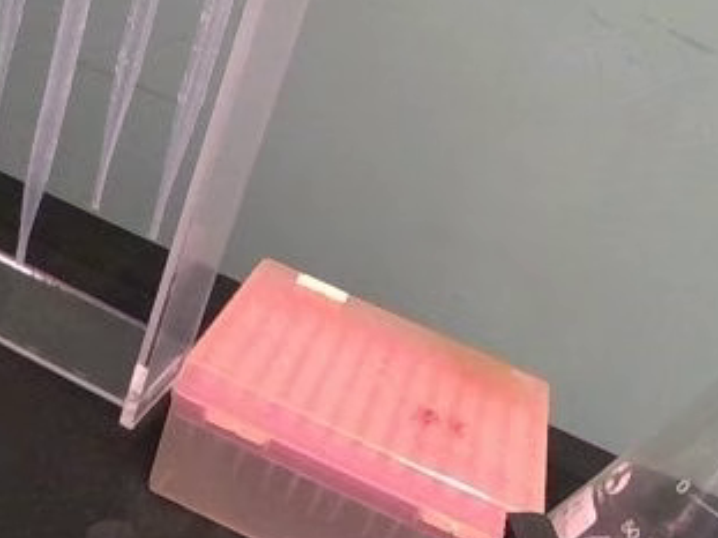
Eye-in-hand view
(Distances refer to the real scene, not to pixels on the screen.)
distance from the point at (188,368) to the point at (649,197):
462 millimeters
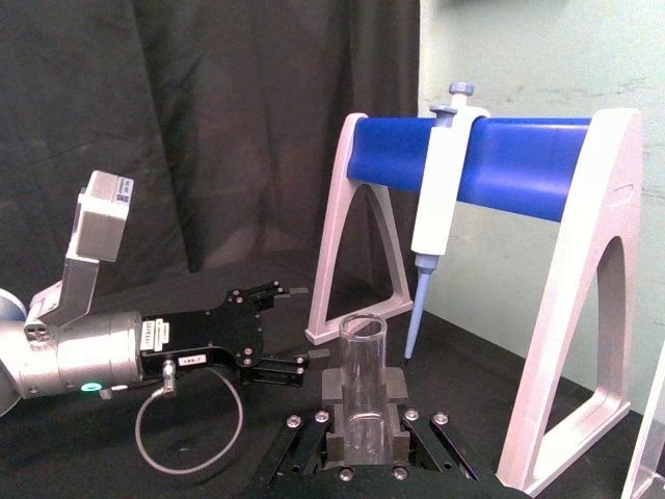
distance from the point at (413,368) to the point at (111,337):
318 millimeters
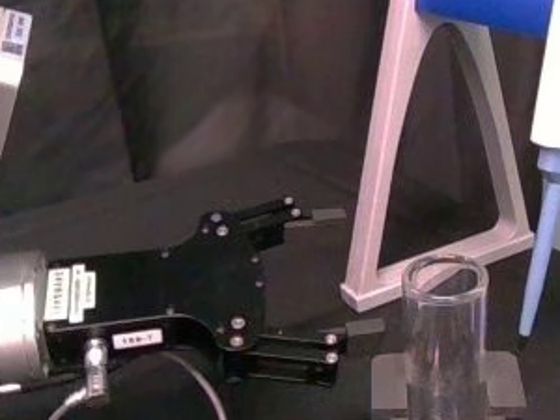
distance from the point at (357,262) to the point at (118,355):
225 millimeters
